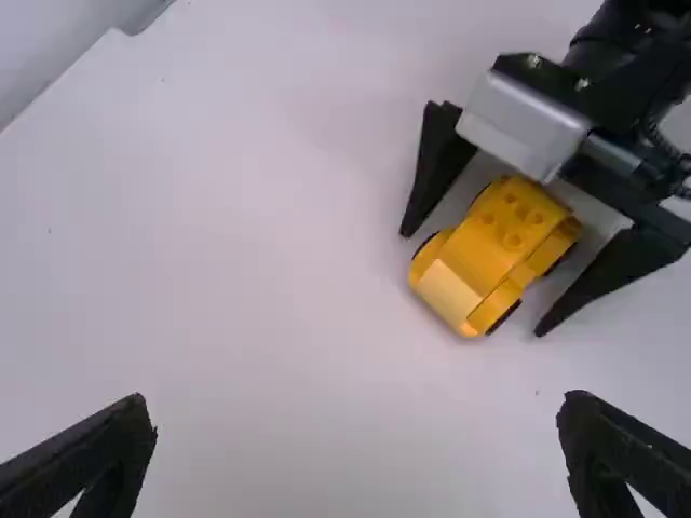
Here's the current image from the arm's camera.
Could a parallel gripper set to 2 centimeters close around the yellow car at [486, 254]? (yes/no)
no
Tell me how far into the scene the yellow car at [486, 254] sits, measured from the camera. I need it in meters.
0.208 meters
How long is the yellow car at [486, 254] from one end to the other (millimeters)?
83 millimeters
